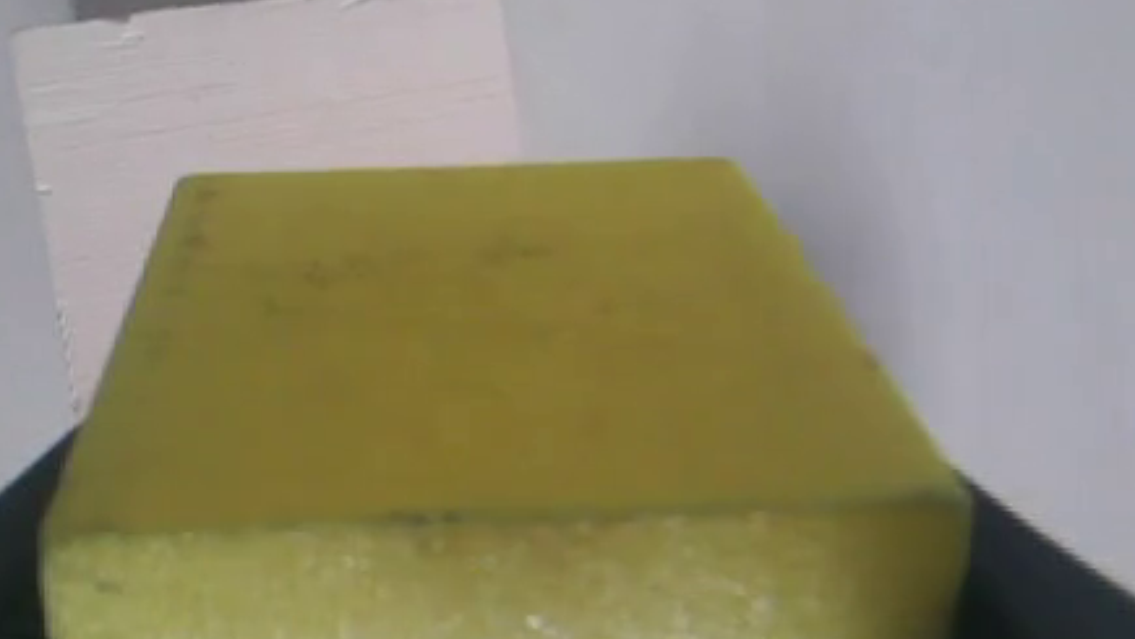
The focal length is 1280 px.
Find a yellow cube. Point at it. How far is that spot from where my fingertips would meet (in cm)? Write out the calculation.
Where the fingertips would meet: pixel (482, 508), depth: about 12.0 cm
Yellow cube: pixel (502, 496), depth: about 7.8 cm
Forward = object depth - fingertip depth = 7.8 - 12.0 = -4.2 cm
Right of the fingertips: about 0.1 cm
Down from the fingertips: about -1.3 cm
Total distance = sqrt(forward^2 + right^2 + down^2) = sqrt((-4.2)^2 + 0.1^2 + (-1.3)^2) = 4.4 cm
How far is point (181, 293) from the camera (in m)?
0.102
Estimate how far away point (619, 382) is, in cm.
9.0
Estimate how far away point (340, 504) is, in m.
0.077
